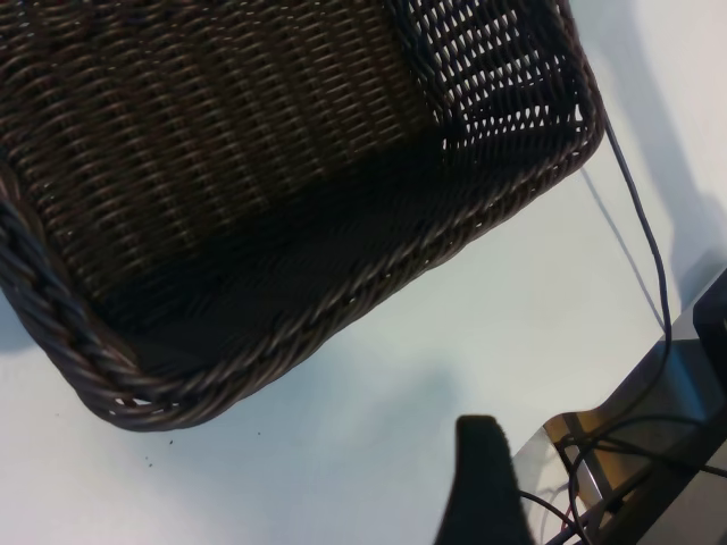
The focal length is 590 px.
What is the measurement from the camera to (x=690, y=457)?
1.053ft

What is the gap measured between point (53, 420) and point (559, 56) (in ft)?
0.64

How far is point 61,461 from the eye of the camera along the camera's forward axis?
0.17 m

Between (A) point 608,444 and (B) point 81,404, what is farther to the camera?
(A) point 608,444

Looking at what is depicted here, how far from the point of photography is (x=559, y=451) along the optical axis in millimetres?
295

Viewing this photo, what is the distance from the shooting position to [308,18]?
0.728 ft

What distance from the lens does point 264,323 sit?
0.16m

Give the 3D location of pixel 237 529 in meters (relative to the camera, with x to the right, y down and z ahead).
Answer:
(-0.044, 0.091, 0.196)

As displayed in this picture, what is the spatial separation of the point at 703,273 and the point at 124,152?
35.0cm

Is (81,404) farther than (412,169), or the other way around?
(412,169)

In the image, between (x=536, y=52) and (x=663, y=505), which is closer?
(x=536, y=52)

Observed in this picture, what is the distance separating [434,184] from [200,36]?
9.9 cm

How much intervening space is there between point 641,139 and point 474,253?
15.4 cm

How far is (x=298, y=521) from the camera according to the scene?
20.9cm

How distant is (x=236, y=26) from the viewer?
0.21 m

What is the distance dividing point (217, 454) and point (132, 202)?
86 mm

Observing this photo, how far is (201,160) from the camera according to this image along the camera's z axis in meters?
0.20

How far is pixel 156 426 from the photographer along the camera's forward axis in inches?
5.29

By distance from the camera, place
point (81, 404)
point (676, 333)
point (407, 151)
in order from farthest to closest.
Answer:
point (676, 333) → point (407, 151) → point (81, 404)

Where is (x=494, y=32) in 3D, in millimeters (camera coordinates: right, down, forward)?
(45, -82, 216)

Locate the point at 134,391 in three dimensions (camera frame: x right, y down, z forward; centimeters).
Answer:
(-5.3, 3.0, 13.3)

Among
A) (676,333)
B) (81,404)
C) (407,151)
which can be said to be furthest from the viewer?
(676,333)
